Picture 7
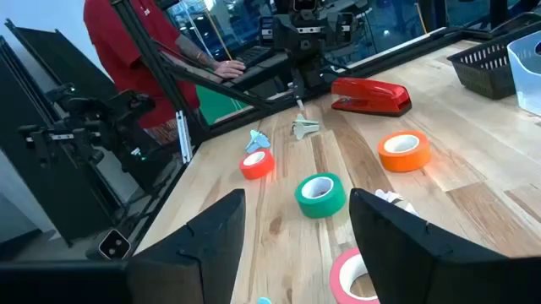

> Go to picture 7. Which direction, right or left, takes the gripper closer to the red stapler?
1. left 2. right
2
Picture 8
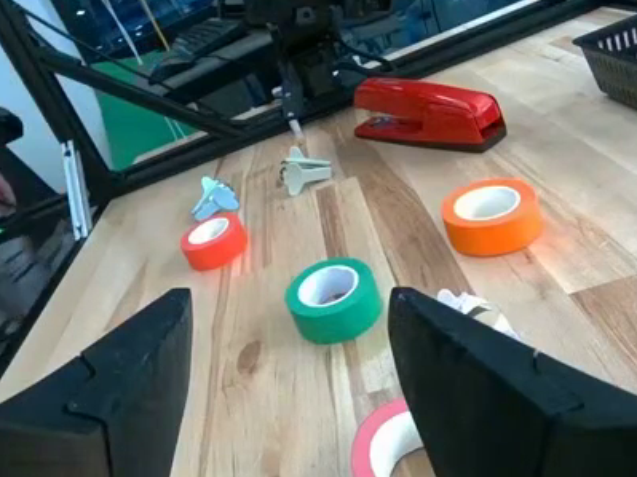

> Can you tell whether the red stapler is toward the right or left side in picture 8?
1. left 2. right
2
